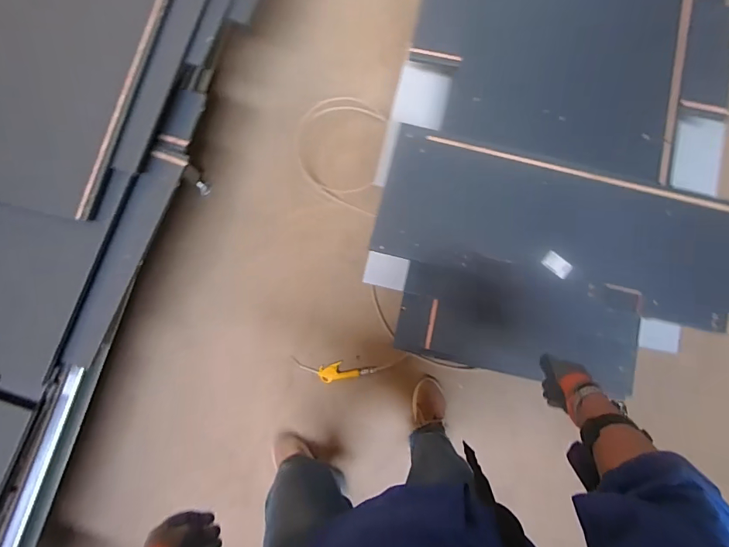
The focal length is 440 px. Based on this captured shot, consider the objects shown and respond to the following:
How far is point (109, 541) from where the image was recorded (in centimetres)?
141.8

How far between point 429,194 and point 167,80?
2.435 ft

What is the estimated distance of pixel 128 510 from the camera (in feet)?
4.718

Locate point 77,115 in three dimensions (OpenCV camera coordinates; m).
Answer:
(-0.978, -0.544, 1.583)

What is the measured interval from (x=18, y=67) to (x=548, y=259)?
1654mm

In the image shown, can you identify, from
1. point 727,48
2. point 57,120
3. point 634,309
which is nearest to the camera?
point 634,309

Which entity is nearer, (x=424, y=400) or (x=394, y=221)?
(x=394, y=221)

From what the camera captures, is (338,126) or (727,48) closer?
(727,48)

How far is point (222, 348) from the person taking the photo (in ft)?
4.962

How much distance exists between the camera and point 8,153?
1380mm

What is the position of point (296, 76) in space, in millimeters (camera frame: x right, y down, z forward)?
(-253, -746, 1677)

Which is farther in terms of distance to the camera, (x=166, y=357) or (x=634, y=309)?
(x=166, y=357)

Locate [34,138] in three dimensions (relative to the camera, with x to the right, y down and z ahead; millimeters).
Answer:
(-1029, -424, 1456)

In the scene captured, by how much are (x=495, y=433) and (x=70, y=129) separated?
1.716m

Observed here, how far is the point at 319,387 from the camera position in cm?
143.2

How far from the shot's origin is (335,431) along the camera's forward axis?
1.408 metres

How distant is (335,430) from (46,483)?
2.447 ft

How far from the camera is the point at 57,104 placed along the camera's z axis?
1525mm

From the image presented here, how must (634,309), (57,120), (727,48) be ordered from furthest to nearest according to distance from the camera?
(57,120) > (727,48) > (634,309)

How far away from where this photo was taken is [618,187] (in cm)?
108.2

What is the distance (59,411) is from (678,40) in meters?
1.893

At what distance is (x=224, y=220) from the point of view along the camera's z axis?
1587 millimetres

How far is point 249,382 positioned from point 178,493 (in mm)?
404
